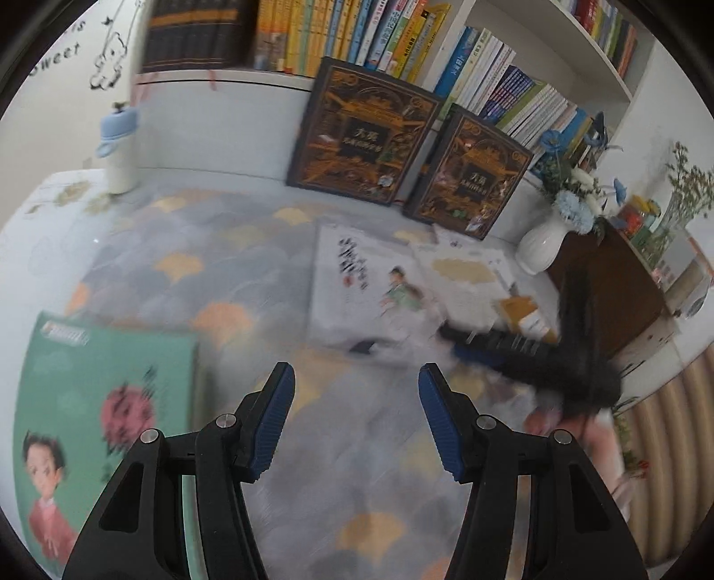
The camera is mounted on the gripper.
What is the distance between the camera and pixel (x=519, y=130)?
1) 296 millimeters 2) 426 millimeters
2)
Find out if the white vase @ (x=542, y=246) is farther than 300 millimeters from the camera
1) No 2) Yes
2)
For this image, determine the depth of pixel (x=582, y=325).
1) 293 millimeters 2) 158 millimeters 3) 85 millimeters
2)
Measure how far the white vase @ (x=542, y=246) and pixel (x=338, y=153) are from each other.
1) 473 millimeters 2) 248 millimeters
1)
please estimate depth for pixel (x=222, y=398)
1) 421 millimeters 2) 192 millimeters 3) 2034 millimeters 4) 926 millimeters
2)
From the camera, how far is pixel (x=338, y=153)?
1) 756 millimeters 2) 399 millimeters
2)
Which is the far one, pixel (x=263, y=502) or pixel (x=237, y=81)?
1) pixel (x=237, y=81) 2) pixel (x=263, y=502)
1)
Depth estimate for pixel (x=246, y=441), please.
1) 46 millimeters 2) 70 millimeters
2)
